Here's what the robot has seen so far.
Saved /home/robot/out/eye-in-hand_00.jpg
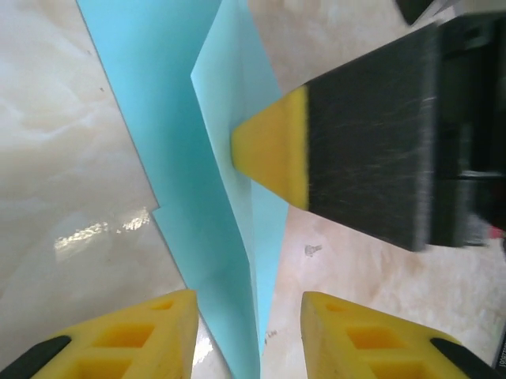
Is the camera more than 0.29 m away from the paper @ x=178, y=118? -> no
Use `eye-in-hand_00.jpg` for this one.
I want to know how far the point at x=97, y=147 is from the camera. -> around 0.114 m
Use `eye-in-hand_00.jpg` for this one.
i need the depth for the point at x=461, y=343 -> around 0.272 m
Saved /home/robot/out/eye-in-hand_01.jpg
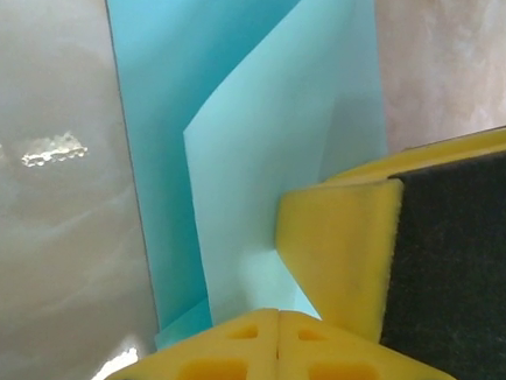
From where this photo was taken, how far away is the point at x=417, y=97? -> around 0.169 m
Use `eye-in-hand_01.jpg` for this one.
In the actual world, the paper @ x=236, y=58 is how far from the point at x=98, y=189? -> around 0.045 m
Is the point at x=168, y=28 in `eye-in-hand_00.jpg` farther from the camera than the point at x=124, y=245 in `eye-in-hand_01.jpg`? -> yes
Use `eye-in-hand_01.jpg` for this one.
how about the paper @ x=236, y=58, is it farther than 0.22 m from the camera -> no
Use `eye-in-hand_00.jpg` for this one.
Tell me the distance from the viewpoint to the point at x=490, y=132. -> around 0.075 m
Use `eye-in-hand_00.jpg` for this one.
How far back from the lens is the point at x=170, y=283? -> around 0.123 m
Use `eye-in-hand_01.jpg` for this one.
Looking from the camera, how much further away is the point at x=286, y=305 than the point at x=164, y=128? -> around 0.029 m
